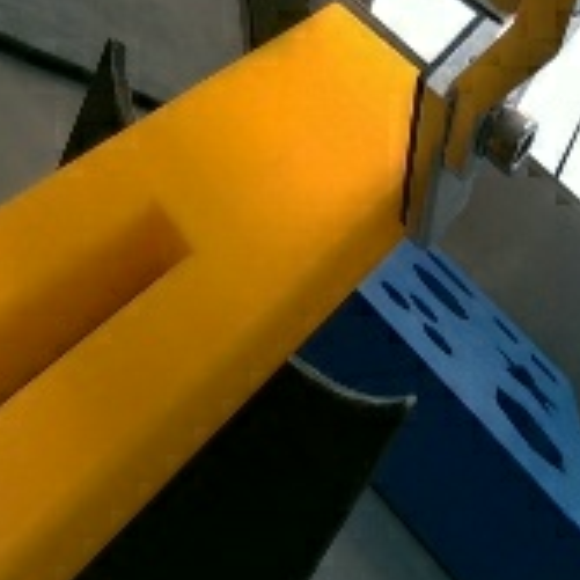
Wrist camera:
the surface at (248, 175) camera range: 5 inches
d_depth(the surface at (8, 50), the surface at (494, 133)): 8 inches
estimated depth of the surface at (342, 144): 5 inches
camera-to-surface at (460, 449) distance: 9 inches
